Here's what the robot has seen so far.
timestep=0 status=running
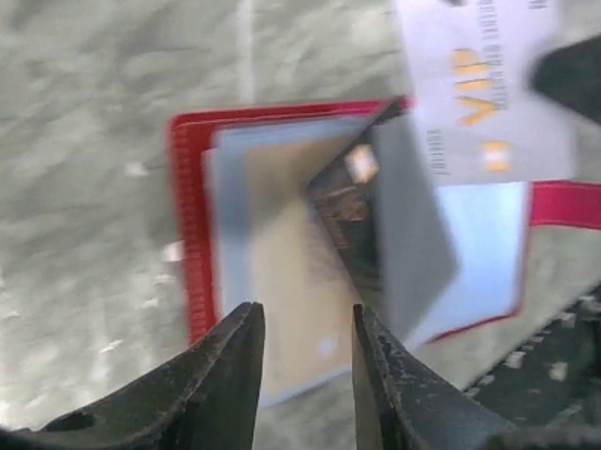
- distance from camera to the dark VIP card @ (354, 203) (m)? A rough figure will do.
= 0.21
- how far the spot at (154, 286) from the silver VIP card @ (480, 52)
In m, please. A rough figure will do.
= 0.13
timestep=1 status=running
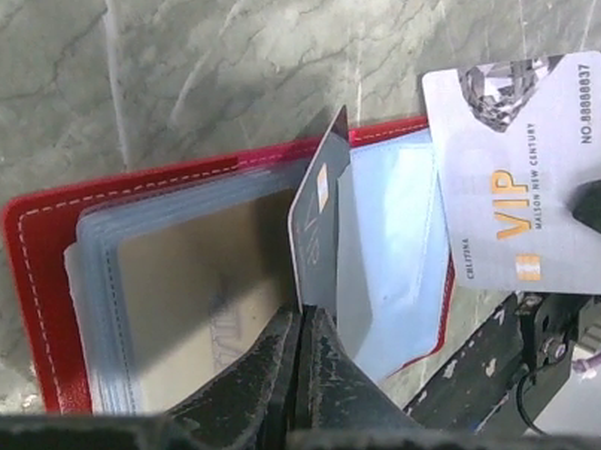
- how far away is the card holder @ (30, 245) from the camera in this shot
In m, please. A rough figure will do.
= 0.13
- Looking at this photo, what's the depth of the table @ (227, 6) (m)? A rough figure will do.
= 0.14
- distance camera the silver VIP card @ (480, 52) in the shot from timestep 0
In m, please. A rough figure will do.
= 0.19
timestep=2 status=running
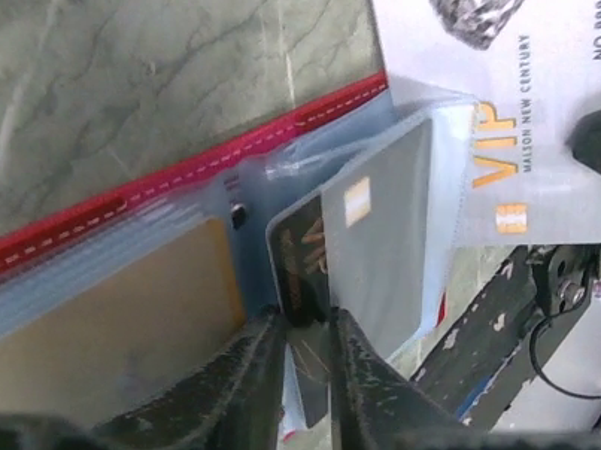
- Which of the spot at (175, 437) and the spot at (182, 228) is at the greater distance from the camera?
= spot at (182, 228)
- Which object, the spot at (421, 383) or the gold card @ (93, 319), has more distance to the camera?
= spot at (421, 383)
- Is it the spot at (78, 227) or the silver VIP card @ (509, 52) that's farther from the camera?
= silver VIP card @ (509, 52)
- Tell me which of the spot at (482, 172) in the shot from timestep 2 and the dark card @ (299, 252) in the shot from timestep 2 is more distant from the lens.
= spot at (482, 172) in the shot from timestep 2
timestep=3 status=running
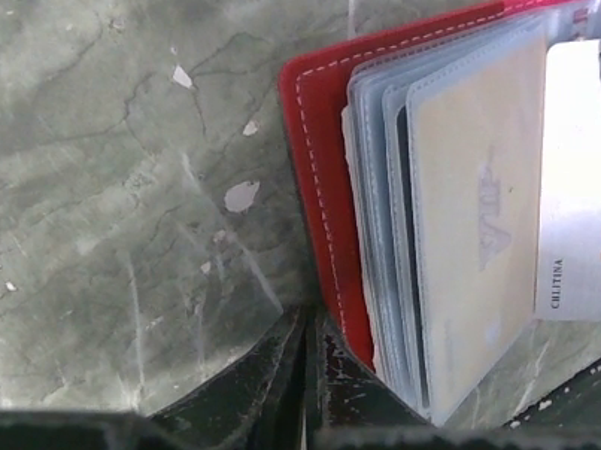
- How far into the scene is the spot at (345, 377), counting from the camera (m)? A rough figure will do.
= 0.09
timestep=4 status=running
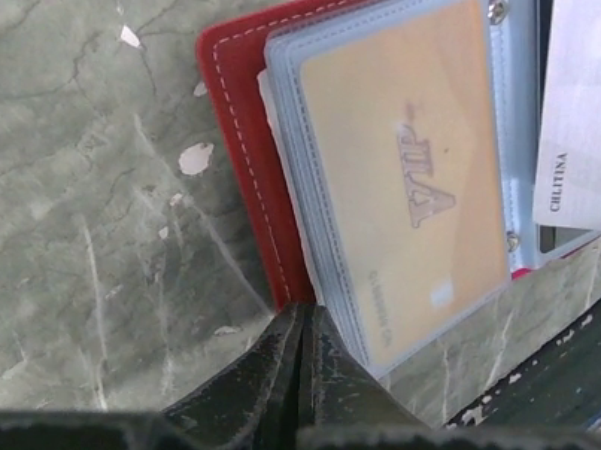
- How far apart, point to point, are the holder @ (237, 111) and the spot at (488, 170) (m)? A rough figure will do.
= 0.07
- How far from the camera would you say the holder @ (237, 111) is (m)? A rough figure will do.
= 0.13
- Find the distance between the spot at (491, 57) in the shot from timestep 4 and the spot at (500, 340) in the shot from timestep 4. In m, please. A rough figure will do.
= 0.11
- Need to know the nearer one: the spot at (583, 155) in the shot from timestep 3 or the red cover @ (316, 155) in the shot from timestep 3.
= red cover @ (316, 155) in the shot from timestep 3
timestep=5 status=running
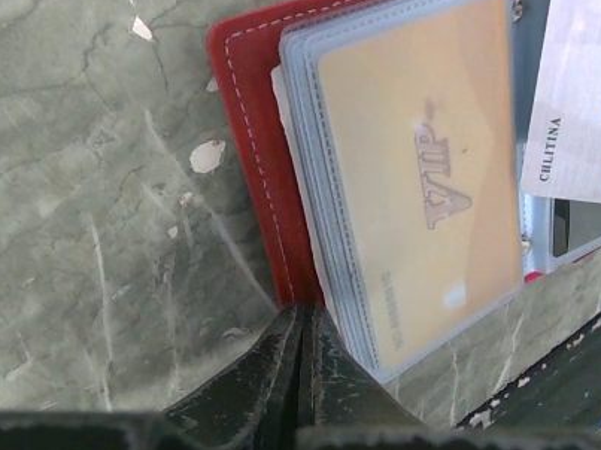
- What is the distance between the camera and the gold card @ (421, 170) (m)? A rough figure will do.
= 0.14
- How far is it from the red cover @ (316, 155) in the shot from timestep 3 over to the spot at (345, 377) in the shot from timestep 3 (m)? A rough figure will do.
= 0.05
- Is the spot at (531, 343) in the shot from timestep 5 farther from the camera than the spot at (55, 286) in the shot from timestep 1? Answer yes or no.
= yes
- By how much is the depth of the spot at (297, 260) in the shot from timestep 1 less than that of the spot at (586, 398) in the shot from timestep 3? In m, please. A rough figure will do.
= 0.09
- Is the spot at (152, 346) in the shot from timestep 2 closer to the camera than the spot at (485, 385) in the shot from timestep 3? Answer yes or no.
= yes
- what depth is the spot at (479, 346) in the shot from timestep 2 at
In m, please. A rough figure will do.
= 0.26
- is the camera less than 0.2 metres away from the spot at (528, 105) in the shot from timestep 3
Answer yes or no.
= yes
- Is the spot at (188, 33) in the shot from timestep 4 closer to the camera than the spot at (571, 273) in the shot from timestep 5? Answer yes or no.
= yes
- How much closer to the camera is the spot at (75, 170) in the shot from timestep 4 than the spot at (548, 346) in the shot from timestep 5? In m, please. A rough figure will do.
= 0.09
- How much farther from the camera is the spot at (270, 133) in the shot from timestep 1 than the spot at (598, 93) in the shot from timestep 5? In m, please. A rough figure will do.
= 0.03
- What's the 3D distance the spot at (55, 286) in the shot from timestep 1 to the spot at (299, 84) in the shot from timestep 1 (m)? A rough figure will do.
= 0.08
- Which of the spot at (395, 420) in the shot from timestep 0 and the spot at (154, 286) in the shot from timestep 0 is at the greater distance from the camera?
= spot at (154, 286) in the shot from timestep 0
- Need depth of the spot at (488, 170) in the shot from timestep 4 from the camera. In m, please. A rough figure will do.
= 0.16
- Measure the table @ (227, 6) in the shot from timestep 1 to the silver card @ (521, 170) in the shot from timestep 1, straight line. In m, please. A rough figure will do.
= 0.11
